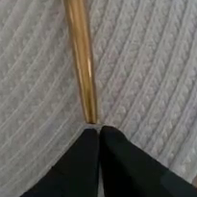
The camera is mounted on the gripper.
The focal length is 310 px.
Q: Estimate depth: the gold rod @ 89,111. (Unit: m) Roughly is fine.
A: 0.11 m
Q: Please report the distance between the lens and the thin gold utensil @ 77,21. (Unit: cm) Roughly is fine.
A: 11 cm
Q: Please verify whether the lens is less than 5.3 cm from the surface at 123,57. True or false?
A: False
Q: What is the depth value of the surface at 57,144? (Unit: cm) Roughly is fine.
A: 11 cm
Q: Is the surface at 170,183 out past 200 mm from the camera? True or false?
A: False
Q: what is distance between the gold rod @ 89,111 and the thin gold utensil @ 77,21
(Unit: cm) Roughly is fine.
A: 3 cm
